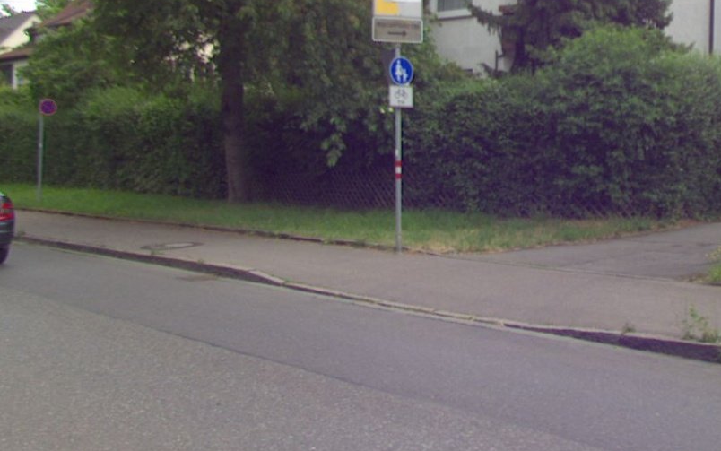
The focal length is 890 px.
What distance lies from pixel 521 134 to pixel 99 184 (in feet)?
62.0

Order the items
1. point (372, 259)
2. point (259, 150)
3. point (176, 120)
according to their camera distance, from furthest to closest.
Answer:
point (176, 120) > point (259, 150) > point (372, 259)

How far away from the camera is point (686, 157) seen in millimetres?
16343

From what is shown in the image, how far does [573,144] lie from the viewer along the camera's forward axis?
628 inches

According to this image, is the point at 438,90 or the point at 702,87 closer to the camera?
the point at 702,87

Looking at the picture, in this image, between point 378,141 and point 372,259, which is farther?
point 378,141

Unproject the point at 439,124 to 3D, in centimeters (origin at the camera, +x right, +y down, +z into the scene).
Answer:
(156, -191, 1746)

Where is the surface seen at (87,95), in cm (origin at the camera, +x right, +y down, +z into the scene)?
(-872, -421, 3152)

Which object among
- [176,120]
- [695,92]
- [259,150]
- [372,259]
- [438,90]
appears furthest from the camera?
[176,120]

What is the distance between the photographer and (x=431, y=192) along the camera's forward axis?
18.1 m

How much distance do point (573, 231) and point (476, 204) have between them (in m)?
2.88

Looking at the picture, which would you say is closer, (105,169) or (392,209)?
(392,209)

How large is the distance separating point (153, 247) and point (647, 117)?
8522mm

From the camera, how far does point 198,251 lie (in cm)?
1490

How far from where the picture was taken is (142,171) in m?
29.1

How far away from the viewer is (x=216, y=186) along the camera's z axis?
82.8 feet

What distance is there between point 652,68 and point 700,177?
297 cm

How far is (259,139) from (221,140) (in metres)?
2.31

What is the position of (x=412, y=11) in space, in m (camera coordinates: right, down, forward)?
(0.79, -3.13, 13.43)

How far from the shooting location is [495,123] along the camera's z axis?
16.5 m

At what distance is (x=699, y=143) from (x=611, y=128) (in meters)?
2.27

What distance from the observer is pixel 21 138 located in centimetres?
3633

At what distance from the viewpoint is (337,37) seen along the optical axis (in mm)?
17506
